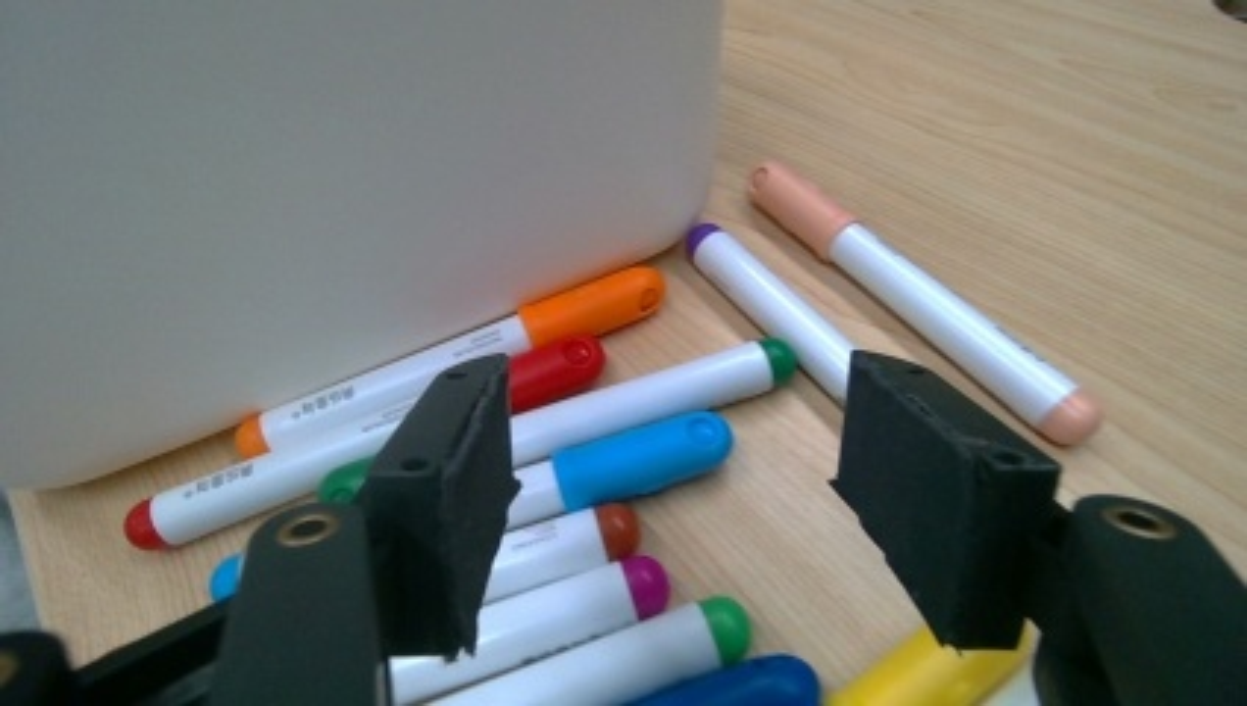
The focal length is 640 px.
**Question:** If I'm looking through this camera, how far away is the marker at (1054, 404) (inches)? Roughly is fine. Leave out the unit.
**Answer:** 6

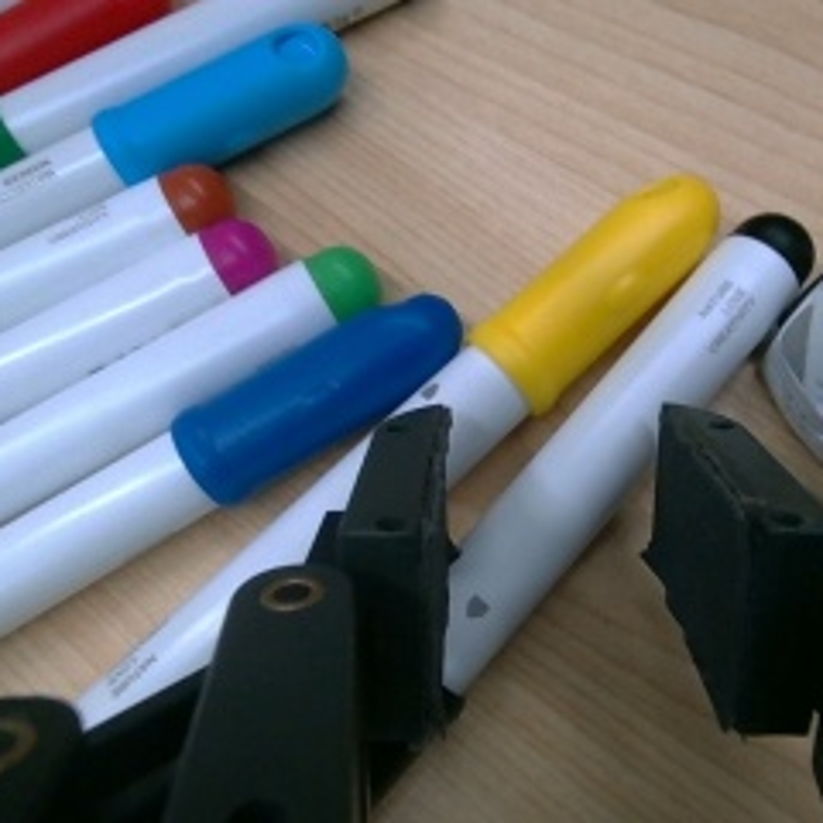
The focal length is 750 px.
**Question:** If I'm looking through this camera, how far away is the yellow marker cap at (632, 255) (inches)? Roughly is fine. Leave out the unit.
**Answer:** 5

